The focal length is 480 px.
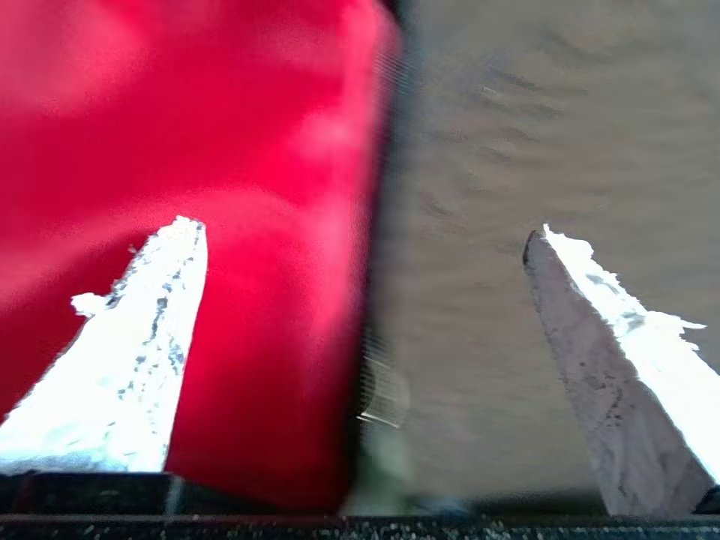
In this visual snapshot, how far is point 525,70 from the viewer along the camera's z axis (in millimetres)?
196

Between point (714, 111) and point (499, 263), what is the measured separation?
11.0 centimetres

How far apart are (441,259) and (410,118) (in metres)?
0.08

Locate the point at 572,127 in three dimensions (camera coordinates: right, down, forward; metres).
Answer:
(0.090, -0.061, 0.212)

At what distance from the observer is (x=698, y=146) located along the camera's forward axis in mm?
220

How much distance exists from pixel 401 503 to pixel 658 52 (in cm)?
40.8

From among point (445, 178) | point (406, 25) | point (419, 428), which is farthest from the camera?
point (419, 428)

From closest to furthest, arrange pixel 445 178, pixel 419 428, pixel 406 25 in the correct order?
pixel 406 25 → pixel 445 178 → pixel 419 428

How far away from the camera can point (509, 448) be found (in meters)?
0.39

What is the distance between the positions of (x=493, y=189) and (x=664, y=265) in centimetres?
11.0

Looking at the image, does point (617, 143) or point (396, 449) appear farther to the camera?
point (396, 449)

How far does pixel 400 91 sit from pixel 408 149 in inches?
1.05

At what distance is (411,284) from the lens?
271 mm

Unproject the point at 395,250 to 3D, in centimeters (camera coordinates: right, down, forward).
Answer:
(1.8, -1.0, 25.4)

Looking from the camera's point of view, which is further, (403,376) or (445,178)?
(403,376)

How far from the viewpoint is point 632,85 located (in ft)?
0.66

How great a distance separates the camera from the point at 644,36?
18.9 centimetres

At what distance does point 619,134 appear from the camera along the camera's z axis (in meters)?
0.21

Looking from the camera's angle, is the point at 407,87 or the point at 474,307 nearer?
the point at 407,87

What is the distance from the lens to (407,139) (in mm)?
213

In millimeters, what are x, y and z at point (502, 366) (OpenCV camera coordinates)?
(92, 63, 320)

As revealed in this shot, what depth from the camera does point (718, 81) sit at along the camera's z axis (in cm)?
20.1

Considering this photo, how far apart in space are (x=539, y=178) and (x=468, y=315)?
0.09 meters
